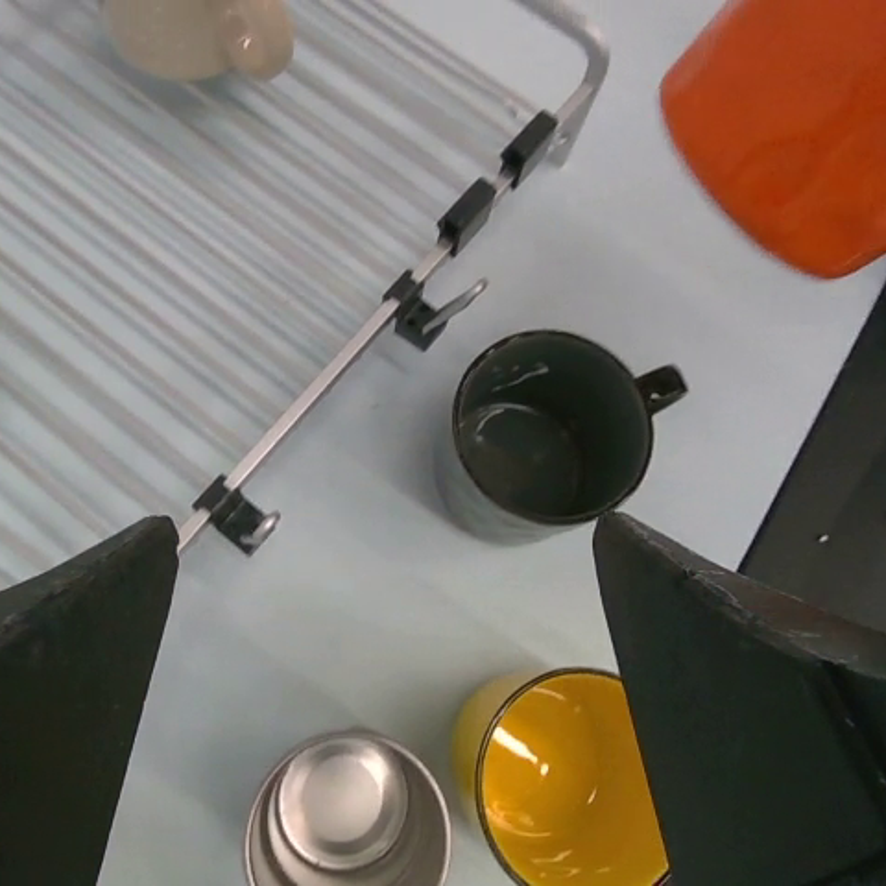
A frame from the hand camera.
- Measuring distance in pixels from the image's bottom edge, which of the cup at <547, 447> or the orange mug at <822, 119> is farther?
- The orange mug.
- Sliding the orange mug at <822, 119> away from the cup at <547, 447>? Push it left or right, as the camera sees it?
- Right.
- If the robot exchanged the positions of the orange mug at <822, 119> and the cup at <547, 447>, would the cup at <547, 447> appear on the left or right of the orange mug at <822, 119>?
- Right.
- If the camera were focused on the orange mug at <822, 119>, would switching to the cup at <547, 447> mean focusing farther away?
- Yes.
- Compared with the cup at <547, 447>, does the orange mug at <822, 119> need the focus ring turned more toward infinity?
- No.
